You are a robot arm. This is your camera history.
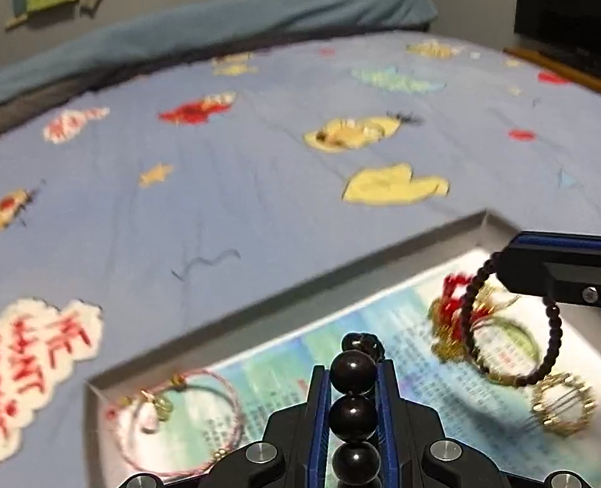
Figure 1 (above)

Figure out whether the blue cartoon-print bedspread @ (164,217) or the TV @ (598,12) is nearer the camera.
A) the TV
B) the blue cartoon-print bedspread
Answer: B) the blue cartoon-print bedspread
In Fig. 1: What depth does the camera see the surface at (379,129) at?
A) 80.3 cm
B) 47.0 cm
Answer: B) 47.0 cm
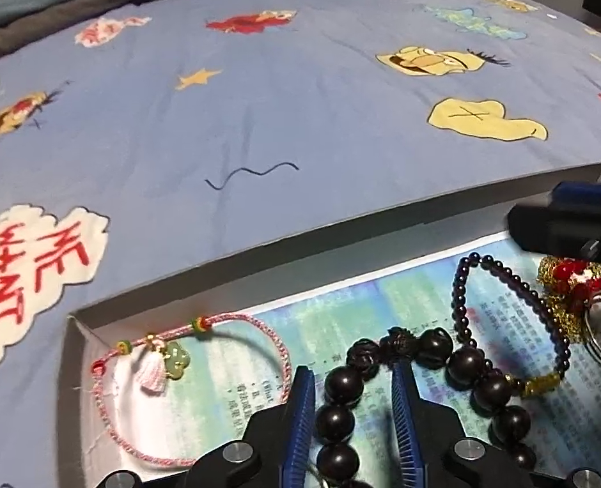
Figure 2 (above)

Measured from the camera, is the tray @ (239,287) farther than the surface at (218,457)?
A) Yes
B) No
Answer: A) Yes
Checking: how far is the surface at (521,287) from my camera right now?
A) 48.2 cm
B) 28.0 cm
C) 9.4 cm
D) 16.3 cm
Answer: D) 16.3 cm
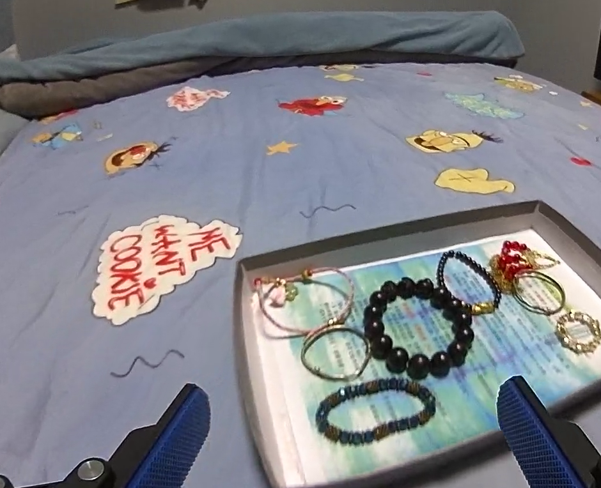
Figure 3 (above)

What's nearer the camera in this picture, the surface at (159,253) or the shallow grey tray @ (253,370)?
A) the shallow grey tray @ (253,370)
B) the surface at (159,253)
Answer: A) the shallow grey tray @ (253,370)
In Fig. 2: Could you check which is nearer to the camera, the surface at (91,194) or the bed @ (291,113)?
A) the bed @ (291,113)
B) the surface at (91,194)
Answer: B) the surface at (91,194)
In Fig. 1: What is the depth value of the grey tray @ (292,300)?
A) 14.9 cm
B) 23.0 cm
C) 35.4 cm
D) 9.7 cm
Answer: B) 23.0 cm
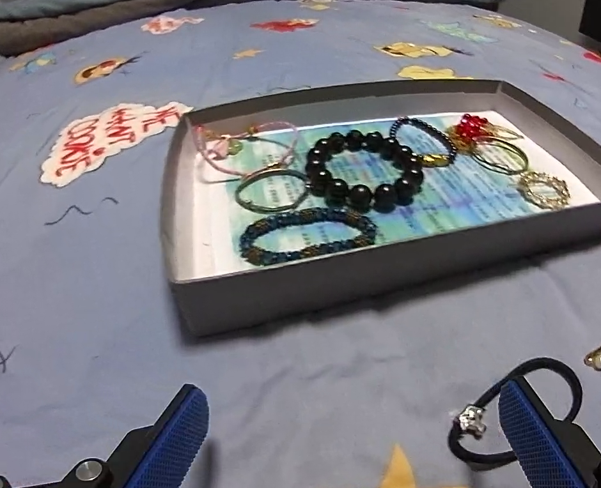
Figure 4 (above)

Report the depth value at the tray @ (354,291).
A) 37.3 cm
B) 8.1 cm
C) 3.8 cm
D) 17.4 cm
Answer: D) 17.4 cm
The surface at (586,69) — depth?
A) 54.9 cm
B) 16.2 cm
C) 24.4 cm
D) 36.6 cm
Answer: A) 54.9 cm
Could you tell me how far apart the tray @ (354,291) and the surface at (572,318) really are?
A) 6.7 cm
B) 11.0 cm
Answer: B) 11.0 cm
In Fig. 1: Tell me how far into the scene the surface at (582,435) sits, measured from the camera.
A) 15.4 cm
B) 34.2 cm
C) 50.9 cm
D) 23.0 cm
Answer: A) 15.4 cm
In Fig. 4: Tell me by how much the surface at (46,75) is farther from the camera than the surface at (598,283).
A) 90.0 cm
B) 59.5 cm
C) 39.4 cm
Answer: C) 39.4 cm
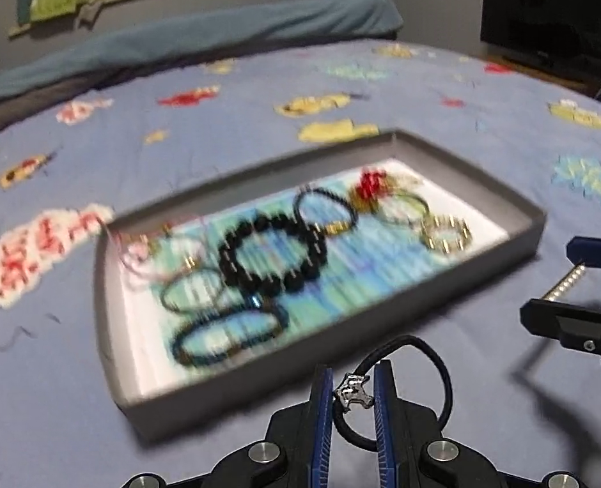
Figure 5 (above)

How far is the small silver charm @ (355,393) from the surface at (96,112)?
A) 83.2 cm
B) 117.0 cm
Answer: A) 83.2 cm
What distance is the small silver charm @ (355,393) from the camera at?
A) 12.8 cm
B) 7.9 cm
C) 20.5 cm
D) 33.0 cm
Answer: A) 12.8 cm
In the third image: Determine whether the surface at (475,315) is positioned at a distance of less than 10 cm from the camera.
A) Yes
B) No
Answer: B) No
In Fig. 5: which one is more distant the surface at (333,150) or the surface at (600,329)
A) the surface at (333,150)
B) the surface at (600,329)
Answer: A) the surface at (333,150)
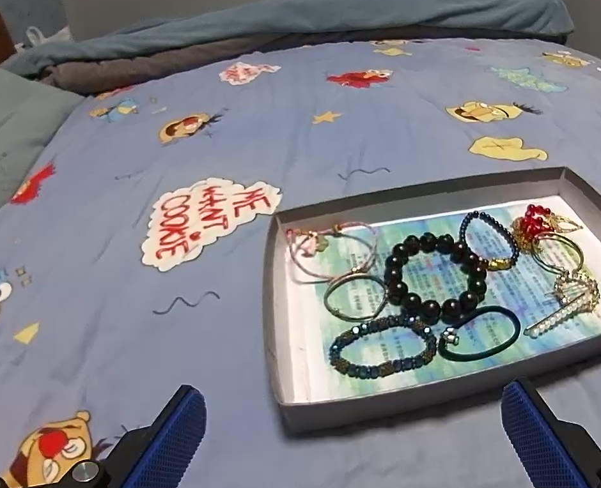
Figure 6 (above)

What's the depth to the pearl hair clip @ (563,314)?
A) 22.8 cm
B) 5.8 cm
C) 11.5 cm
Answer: A) 22.8 cm
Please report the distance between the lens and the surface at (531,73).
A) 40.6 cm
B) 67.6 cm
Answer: B) 67.6 cm
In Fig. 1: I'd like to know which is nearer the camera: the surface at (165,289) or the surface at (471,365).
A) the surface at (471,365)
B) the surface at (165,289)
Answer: A) the surface at (471,365)
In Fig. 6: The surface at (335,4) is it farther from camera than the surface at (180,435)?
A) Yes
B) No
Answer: A) Yes
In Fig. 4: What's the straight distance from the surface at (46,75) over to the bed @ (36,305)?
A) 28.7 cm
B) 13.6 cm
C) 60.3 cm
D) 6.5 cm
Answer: C) 60.3 cm
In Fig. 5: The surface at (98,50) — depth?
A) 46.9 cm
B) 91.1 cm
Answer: B) 91.1 cm
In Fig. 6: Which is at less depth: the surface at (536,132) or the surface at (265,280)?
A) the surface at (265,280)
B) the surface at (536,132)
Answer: A) the surface at (265,280)
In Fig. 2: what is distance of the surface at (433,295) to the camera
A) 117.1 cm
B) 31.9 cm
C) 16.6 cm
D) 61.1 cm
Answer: C) 16.6 cm
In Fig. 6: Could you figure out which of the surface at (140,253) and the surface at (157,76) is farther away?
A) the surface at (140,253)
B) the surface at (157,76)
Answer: B) the surface at (157,76)
